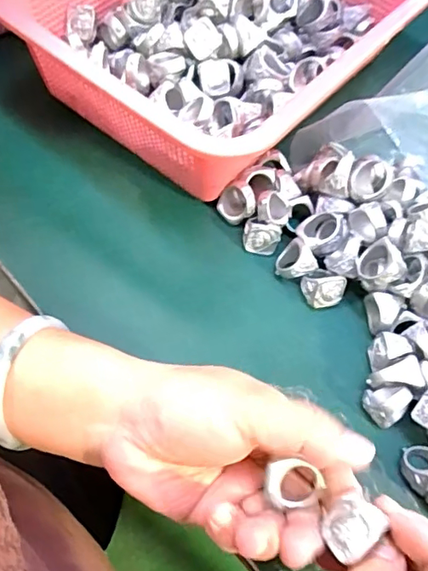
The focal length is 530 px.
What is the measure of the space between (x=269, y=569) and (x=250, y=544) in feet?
0.296

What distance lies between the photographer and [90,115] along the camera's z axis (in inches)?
15.94

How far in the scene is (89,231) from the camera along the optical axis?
36.3cm

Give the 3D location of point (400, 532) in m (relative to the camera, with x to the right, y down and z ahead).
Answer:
(0.074, 0.101, 0.206)

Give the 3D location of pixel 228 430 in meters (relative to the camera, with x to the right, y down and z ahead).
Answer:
(0.005, 0.060, 0.205)

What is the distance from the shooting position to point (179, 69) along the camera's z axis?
0.391 m

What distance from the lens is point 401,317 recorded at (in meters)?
0.339

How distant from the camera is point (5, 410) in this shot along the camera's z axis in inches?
8.98

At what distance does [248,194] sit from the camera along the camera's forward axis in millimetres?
376

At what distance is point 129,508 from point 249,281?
759 millimetres

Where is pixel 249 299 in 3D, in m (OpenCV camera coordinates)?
(0.021, 0.014, 0.352)

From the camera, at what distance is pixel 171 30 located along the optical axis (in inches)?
15.74

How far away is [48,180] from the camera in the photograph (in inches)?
15.07

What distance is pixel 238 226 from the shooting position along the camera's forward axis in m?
0.385
